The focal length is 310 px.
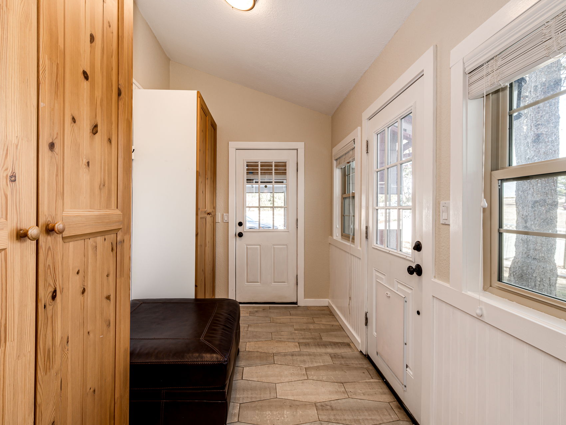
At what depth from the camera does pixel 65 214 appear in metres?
0.73

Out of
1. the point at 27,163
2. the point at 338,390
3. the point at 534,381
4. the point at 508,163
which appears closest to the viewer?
the point at 27,163

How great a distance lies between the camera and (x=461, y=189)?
1318 mm

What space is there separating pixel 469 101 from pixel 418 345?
1.25 meters

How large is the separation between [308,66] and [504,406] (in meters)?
2.67

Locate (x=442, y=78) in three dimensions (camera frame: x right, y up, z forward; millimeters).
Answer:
(757, 638, 1503)

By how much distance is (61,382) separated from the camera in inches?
28.7

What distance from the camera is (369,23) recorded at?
6.50 feet

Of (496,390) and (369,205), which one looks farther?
(369,205)

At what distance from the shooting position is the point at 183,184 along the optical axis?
2521 millimetres

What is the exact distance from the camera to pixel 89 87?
830 millimetres

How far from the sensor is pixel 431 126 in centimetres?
156

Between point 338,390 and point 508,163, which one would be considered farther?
point 338,390

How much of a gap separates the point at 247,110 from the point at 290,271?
6.82 feet

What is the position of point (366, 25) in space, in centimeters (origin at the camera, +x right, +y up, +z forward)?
(53, 120, 200)

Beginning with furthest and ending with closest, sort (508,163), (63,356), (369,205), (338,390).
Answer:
(369,205) → (338,390) → (508,163) → (63,356)

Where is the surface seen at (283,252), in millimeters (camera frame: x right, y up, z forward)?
(2, -507, 3903)

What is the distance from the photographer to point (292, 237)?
12.8 ft

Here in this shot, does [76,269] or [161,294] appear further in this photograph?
[161,294]

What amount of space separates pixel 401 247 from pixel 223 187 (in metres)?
2.42

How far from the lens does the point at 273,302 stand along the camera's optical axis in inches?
153

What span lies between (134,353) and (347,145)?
2.47 m

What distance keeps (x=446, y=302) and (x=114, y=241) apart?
140 centimetres
